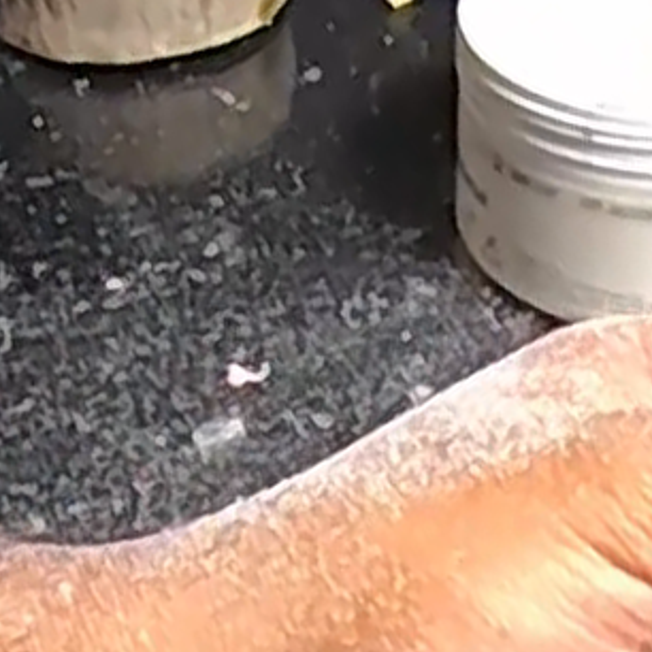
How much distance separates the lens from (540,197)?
34.5 cm

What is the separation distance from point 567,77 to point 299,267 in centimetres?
8.0

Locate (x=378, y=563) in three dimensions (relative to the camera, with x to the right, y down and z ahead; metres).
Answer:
(0.006, 0.029, 0.197)

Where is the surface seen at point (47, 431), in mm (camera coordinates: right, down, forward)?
(-61, 23, 342)

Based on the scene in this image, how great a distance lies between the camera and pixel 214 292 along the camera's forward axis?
37.7 cm

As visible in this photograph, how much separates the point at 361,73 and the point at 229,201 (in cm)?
7.4

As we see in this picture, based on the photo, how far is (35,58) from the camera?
46.1 centimetres

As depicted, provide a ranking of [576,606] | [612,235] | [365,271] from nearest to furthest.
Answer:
1. [576,606]
2. [612,235]
3. [365,271]

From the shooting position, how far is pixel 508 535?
0.640ft

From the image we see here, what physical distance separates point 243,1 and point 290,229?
0.096 metres

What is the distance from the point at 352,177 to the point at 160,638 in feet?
0.740

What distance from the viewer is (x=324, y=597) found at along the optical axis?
0.198m

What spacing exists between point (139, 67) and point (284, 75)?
0.144 ft

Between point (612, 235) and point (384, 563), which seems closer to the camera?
point (384, 563)

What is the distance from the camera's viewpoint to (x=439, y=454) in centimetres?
20.8

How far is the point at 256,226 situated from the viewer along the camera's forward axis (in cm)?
39.7

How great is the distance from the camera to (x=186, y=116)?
0.450 m

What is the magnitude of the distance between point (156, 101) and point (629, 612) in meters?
0.292

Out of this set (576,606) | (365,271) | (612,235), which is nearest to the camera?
(576,606)

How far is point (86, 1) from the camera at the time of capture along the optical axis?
1.448 ft

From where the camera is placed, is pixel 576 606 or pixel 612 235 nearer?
pixel 576 606

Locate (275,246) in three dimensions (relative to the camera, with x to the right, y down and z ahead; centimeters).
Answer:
(-1.3, -2.0, 39.1)

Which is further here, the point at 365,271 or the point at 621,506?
the point at 365,271
